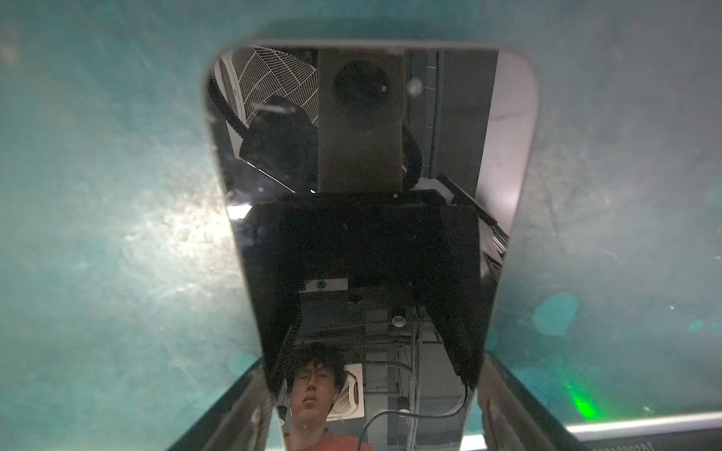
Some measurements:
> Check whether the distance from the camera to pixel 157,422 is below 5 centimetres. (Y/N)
N
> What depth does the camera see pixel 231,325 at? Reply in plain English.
Pixel 231,325 has a depth from the camera of 8.6 centimetres.
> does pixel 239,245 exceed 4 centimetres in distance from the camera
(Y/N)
Y
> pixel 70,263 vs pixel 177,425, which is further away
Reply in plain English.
For pixel 70,263 versus pixel 177,425, the deeper object is pixel 177,425.
